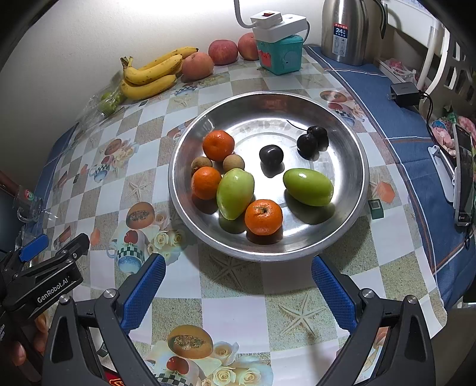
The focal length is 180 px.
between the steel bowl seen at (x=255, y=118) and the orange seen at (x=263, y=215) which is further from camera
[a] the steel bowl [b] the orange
a

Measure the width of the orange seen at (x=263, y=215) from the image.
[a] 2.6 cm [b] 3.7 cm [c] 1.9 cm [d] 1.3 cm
b

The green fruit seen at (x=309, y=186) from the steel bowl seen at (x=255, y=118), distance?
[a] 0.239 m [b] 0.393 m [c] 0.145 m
c

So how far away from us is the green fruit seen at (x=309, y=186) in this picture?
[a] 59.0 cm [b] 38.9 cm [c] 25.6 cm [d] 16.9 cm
d

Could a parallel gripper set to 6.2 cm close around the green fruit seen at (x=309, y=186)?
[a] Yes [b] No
a

